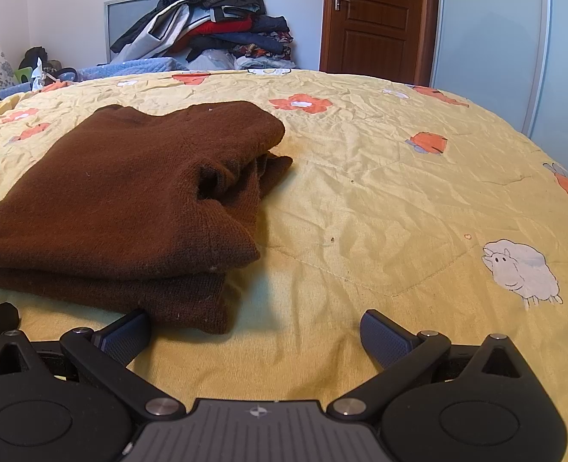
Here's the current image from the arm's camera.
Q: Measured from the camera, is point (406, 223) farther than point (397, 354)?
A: yep
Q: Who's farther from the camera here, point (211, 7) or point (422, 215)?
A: point (211, 7)
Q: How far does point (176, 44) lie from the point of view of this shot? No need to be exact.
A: 1.73 meters
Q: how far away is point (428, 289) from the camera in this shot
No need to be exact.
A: 0.17 meters
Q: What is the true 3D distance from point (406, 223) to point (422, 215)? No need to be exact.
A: 0.02 meters
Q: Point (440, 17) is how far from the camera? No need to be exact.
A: 1.15 meters
